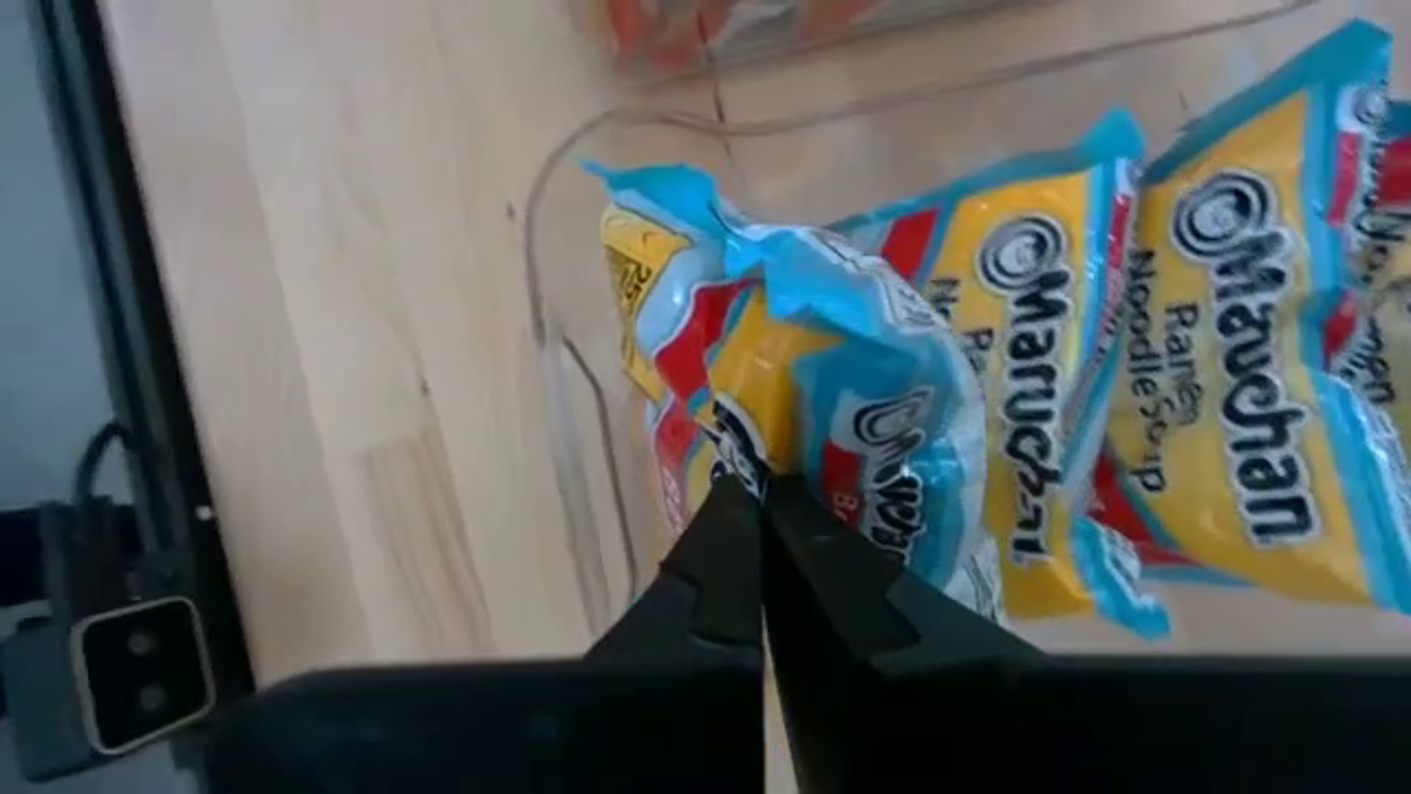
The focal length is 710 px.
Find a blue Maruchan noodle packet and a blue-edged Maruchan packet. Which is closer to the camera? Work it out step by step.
Blue Maruchan noodle packet: pixel (1006, 243), depth ≈ 18.7 cm
Blue-edged Maruchan packet: pixel (1257, 453), depth ≈ 16.3 cm
Depths: 16.3 < 18.7
Closer to the camera: blue-edged Maruchan packet
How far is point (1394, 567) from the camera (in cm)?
15.0
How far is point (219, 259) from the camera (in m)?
0.29
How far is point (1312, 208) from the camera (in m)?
0.16
